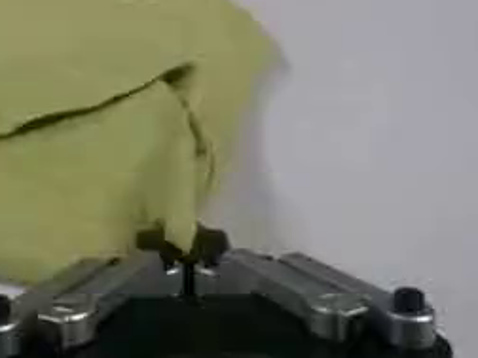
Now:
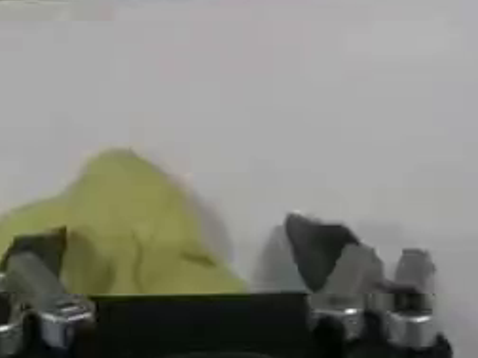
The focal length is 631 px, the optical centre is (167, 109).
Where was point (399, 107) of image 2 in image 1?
out of view
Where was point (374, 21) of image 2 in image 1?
out of view
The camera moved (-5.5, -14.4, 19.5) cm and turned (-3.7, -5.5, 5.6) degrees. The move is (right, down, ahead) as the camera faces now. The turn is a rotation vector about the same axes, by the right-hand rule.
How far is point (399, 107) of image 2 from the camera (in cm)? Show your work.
Match in image 1: out of view, so can't triangulate
Depth ≈ 28.3 cm
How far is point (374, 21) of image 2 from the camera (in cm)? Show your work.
Match in image 1: out of view, so can't triangulate
Depth ≈ 34.5 cm
